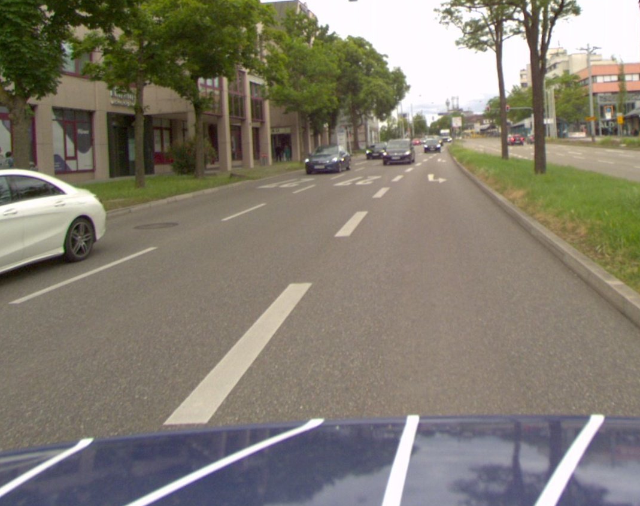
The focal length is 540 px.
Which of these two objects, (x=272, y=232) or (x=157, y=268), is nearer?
(x=157, y=268)

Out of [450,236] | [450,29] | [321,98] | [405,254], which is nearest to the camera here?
[405,254]

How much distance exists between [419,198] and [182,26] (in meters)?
10.4

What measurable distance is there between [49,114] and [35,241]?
66.2 feet

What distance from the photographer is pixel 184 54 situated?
2497 centimetres

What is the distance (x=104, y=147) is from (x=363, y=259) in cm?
2435

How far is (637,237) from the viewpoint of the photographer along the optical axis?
20.6 feet

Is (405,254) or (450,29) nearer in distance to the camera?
(405,254)

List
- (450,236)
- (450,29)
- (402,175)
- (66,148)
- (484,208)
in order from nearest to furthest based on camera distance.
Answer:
(450,236) → (484,208) → (450,29) → (402,175) → (66,148)

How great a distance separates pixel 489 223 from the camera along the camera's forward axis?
10078 mm

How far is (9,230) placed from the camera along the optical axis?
7400 mm

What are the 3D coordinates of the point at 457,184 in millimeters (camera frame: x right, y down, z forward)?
(4793, -2272, 18139)

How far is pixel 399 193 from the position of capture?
16615mm

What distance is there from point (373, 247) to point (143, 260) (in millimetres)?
3599

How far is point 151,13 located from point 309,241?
46.4 feet

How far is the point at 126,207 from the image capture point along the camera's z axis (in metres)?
15.2

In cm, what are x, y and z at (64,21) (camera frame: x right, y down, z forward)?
(-725, -673, 1630)

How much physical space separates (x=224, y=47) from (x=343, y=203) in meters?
10.4

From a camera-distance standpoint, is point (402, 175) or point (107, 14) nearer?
point (107, 14)

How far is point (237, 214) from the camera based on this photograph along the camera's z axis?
1420cm

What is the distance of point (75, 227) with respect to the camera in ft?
28.3

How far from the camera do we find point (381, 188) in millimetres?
18827

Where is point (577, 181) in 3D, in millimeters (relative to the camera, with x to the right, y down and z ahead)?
(7223, -1887, 14150)
